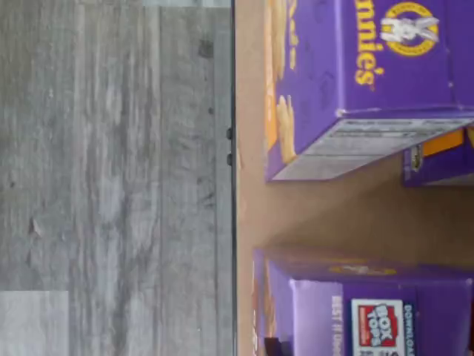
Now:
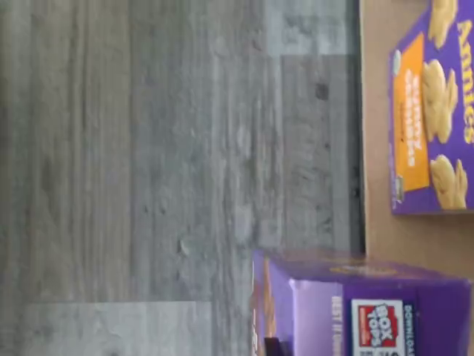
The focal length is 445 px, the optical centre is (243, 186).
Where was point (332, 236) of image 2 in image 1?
[214, 214]
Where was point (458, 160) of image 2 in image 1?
[289, 97]
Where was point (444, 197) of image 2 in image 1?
[283, 147]
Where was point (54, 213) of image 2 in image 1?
out of view
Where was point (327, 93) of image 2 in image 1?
[212, 50]
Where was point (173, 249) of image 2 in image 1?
[24, 229]
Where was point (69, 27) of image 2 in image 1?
out of view
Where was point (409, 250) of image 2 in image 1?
[283, 224]
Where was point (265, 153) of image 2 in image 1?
[138, 117]
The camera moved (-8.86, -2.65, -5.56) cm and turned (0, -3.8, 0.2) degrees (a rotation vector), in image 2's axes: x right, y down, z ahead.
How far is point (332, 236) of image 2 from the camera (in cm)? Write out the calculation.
Match in image 1: (214, 214)
Lens distortion: small
Corrected for the turn = (214, 214) rotated by (0, 3.8, -0.2) degrees = (244, 214)
Disparity in x = 244 - 332 = -88 px
Pixels from centre = 244 - 243 = 1 px
Depth = (focal length * move right - pixels from centre * move ahead) / disparity = (445 * (-8.86) - 1 * (-5.56)) / (-88) = (-3942.7 - (-5.56)) / (-88) = -3937.14 / (-88) = 44.7 cm
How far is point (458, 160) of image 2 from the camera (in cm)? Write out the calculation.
Match in image 1: (289, 97)
Lens distortion: small
Corrected for the turn = (289, 97) rotated by (0, 3.8, -0.2) degrees = (319, 96)
Disparity in x = 319 - 458 = -139 px
Pixels from centre = 319 - 243 = 76 px
Depth = (focal length * move right - pixels from centre * move ahead) / disparity = (445 * (-8.86) - 76 * (-5.56)) / (-139) = (-3942.7 - (-422.56)) / (-139) = -3520.14 / (-139) = 25.3 cm
